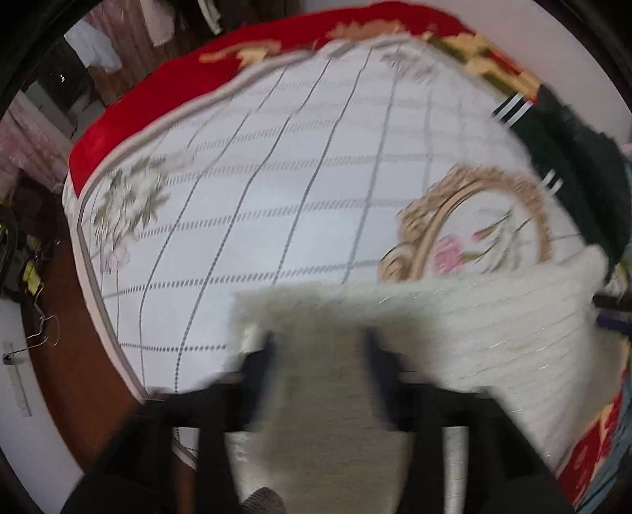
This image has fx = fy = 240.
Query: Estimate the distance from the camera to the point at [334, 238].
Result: 20.5 centimeters
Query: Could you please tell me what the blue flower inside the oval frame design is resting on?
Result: The flower there is pink, not blue.
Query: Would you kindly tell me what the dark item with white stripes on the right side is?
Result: It appears to be a piece of dark clothing with white stripes.
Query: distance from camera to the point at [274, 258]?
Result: 20.0 centimeters
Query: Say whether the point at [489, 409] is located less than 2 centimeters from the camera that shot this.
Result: no
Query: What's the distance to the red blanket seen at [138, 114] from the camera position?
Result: 26.9 centimeters
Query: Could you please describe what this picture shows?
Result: A wrist or gripper camera looks down past two blurry dark gripper fingers at a pale, fuzzy cloth lying on a bed-like surface with patterned bedding, with some clothing and a brown floor around it.
